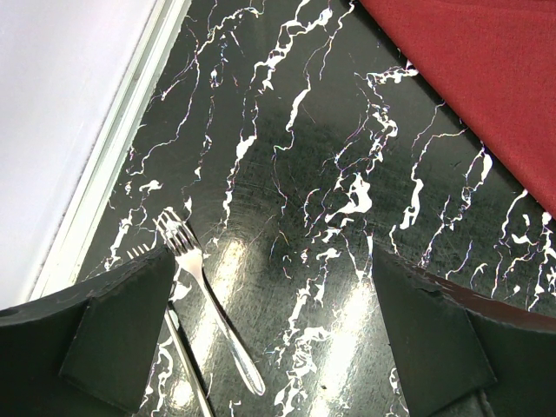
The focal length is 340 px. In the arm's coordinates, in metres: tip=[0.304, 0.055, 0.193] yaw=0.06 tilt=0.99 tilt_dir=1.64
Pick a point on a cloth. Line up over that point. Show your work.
Cloth: at (485, 52)
Going straight down, the gripper lands at: (281, 254)
Error right in the image ≈ 0.203 m
Error up in the image ≈ 0.202 m
Image right, in the arm's axes = (cos(yaw), sin(yaw)) = (cos(0.06), sin(0.06)) = (0.998, 0.060)
Image up, in the arm's axes = (-sin(yaw), cos(yaw)) = (-0.060, 0.998)
Move = error right × image right + error up × image up = 0.203 × (0.998, 0.060) + 0.202 × (-0.060, 0.998) = (0.190, 0.214) m
Target = tip + move = (0.304, 0.055) + (0.190, 0.214) = (0.494, 0.269) m
Distance to move = √(0.190² + 0.214²) = 0.286 m
Lined up before moving (within 0.02 m)? 0.286 ≥ 0.02, so no
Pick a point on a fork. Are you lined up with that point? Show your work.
Fork: at (180, 239)
Going straight down, the gripper lands at: (281, 254)
Error right in the image ≈ -0.099 m
Error up in the image ≈ 0.014 m
Image right, in the arm's axes = (cos(yaw), sin(yaw)) = (cos(0.06), sin(0.06)) = (0.998, 0.060)
Image up, in the arm's axes = (-sin(yaw), cos(yaw)) = (-0.060, 0.998)
Move = error right × image right + error up × image up = -0.099 × (0.998, 0.060) + 0.014 × (-0.060, 0.998) = (-0.100, 0.008) m
Target = tip + move = (0.304, 0.055) + (-0.100, 0.008) = (0.204, 0.063) m
Distance to move = √((-0.100)² + 0.008²) = 0.100 m
Lined up (within 0.02 m)? 0.100 ≥ 0.02, so no
